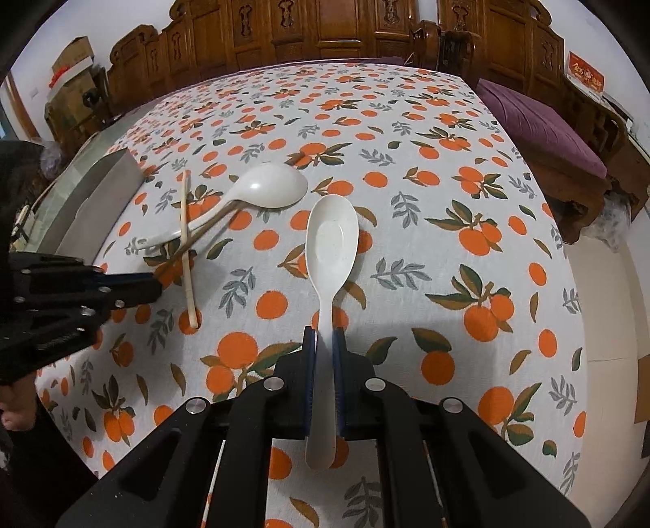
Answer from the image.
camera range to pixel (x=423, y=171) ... 21.0 cm.
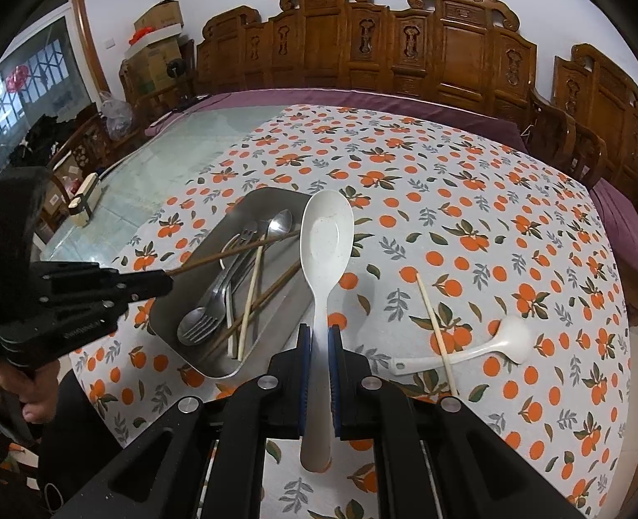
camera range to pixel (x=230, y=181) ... 42.1 cm.
